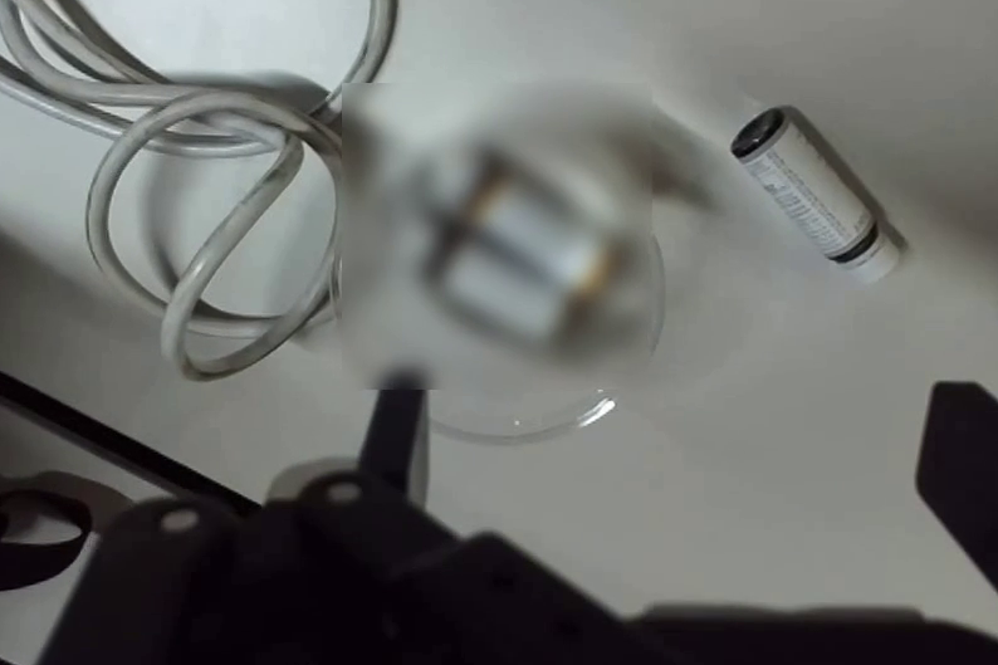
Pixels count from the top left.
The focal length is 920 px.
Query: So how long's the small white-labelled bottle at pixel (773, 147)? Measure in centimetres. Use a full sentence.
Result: Based on the photo, the length of the small white-labelled bottle at pixel (773, 147) is estimated at 8.2 centimetres.
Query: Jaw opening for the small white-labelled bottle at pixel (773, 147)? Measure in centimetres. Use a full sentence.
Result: The small white-labelled bottle at pixel (773, 147) is roughly 2.3 centimetres across.
